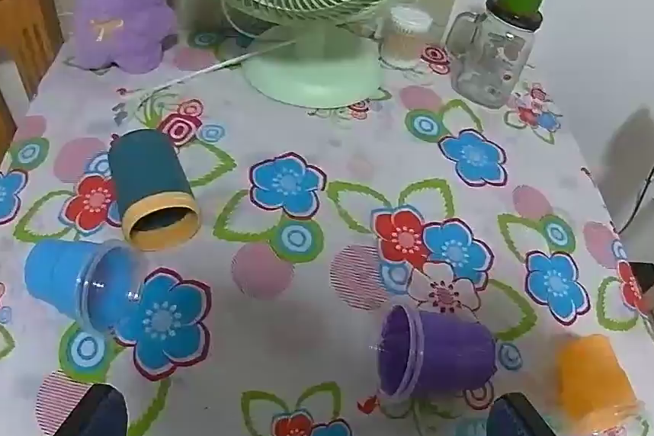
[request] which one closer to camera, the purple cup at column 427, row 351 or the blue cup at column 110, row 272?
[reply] the purple cup
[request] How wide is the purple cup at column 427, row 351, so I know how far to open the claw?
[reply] about 5.9 cm
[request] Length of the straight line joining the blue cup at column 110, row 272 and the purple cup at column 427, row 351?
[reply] about 25.8 cm
